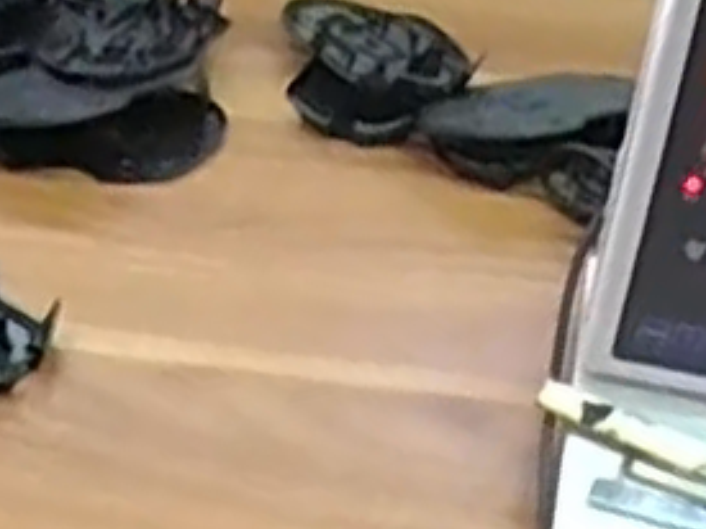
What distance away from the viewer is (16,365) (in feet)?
2.017

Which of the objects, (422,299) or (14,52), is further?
(14,52)

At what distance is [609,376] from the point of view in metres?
0.604

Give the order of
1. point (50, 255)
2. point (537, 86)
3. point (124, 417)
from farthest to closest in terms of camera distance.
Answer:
point (537, 86), point (50, 255), point (124, 417)

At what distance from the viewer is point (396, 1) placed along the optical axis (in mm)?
842

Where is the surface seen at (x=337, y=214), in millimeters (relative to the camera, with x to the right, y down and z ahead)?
(-7, -23, 715)

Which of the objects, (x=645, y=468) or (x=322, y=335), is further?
(x=322, y=335)

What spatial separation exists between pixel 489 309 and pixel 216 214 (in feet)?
0.436

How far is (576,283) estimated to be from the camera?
2.013 ft

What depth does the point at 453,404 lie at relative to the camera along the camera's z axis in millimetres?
621

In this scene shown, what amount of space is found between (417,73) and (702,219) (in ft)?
0.781

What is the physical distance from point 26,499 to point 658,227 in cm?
24.8

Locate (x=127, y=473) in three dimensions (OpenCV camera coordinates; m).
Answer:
(-0.085, 0.079, 0.589)

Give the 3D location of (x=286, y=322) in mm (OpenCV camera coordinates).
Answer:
(-28, 24, 658)

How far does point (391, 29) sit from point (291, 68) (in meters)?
0.057

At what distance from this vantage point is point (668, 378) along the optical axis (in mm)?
604

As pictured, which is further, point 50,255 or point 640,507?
point 50,255

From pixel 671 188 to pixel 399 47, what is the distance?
0.262 m

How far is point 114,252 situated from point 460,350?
15.7 centimetres

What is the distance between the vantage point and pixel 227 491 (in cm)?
58.7

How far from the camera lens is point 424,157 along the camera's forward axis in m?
0.745

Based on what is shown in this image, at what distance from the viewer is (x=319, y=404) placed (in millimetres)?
625

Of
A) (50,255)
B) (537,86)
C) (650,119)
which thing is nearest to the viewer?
(650,119)
